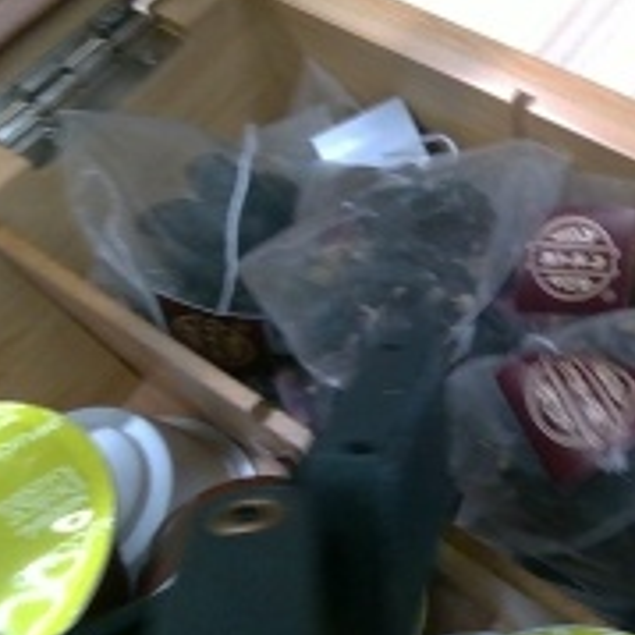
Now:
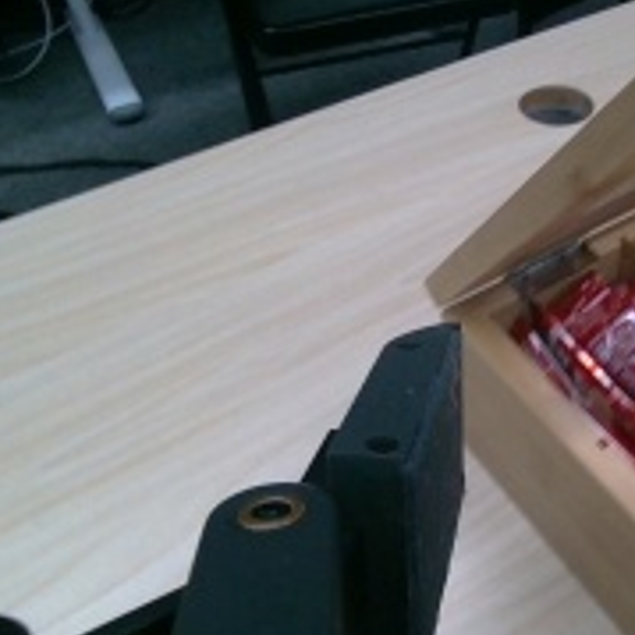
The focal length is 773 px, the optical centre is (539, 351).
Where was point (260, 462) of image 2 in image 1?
out of view
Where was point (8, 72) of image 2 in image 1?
out of view
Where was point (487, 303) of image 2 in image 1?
out of view
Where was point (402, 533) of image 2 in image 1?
on the gripper
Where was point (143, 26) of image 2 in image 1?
out of view
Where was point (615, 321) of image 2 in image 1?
out of view
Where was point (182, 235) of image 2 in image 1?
out of view
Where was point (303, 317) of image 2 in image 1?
out of view
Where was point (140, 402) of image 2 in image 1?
out of view
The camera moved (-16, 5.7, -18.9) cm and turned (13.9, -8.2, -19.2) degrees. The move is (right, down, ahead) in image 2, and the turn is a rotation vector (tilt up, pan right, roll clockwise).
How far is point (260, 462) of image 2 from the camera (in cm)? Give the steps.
In image 1: out of view, so can't triangulate
Depth ≈ 32.4 cm
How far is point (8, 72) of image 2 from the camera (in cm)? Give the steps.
In image 1: out of view, so can't triangulate
Depth ≈ 169.4 cm
